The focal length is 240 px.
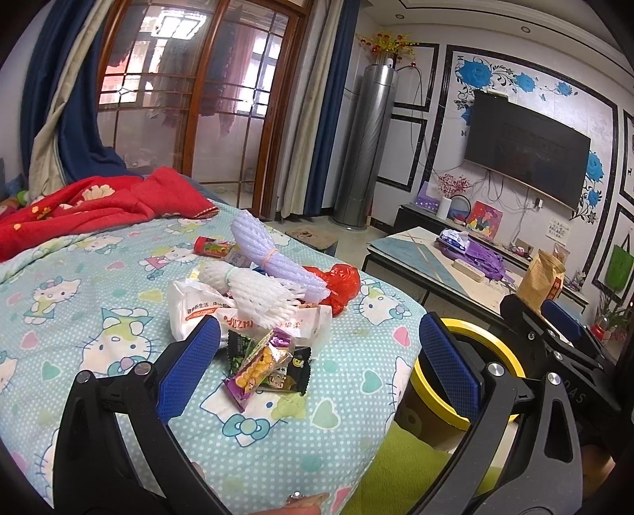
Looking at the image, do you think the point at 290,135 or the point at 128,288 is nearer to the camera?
the point at 128,288

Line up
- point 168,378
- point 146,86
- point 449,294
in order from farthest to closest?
point 146,86
point 449,294
point 168,378

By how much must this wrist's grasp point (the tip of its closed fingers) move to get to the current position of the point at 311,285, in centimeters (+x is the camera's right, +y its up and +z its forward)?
(-0.5, 0.2, 11.6)

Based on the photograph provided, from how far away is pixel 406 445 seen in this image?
216 mm

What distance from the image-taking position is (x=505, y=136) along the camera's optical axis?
1.483 metres

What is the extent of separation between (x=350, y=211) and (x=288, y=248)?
2081 millimetres

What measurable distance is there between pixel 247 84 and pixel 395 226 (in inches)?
71.47

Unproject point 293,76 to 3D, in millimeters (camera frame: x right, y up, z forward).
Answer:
(-206, 1576, 1771)

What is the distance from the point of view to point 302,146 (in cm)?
198.1

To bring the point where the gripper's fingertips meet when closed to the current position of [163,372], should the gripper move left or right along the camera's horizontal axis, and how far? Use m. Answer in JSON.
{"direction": "left", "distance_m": 0.050}

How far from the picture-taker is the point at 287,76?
5.850 ft

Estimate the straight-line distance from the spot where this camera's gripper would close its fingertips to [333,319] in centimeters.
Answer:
19.5

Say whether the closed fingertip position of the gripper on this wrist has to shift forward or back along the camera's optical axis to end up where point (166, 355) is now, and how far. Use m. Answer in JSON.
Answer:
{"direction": "back", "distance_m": 0.060}

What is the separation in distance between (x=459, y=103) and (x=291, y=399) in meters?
2.651

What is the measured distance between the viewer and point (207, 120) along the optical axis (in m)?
1.565

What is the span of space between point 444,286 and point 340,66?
209.2 cm

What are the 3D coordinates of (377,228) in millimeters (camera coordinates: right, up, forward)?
(686, 274, 2721)

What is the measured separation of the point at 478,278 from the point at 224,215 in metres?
0.983

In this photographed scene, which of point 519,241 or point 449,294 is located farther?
point 519,241

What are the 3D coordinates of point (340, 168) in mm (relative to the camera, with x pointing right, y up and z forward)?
(254, 909, 2549)

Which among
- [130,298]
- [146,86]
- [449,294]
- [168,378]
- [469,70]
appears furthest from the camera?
[469,70]

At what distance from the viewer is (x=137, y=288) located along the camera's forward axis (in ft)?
0.882

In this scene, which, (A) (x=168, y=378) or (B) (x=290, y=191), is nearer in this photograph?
(A) (x=168, y=378)

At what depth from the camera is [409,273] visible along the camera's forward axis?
887mm

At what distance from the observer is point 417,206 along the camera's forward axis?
213.2 cm

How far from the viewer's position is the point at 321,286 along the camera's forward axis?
249mm

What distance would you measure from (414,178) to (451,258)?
1.525m
